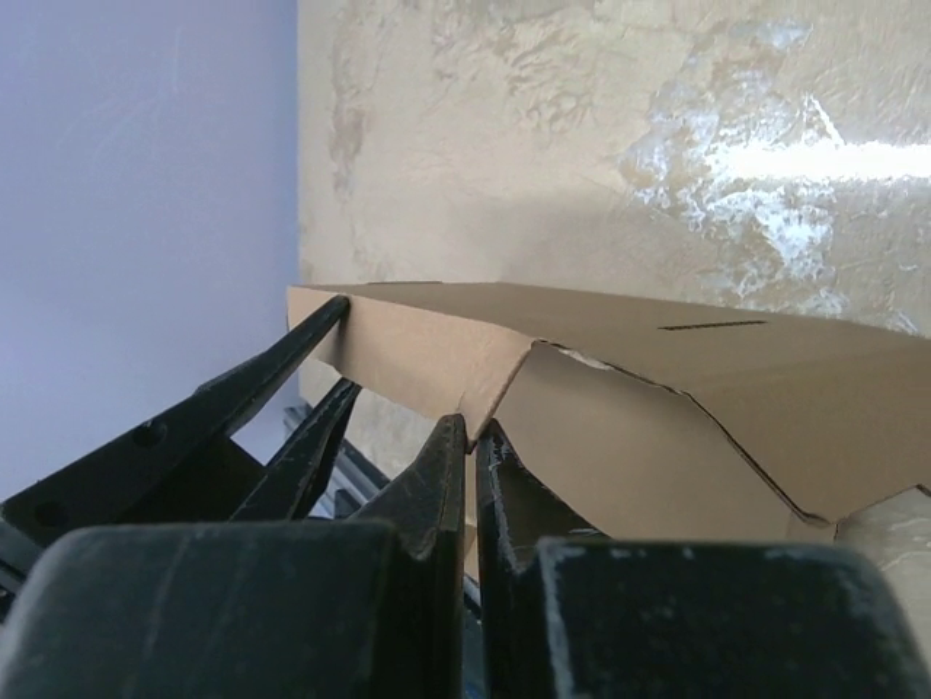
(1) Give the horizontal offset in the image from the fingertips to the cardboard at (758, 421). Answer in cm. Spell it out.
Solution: Five centimetres right
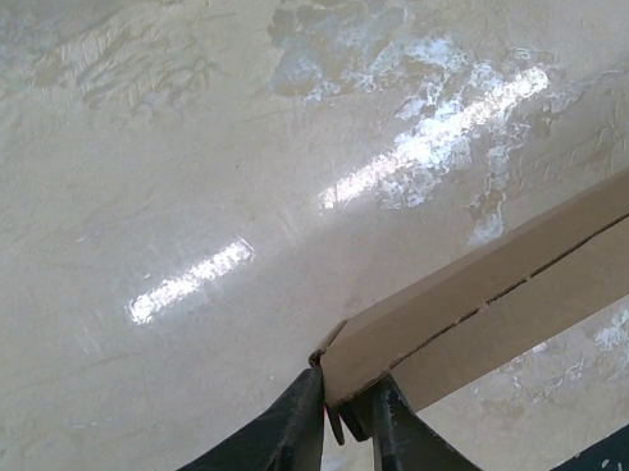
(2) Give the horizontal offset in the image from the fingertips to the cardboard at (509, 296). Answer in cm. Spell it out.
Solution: Five centimetres right
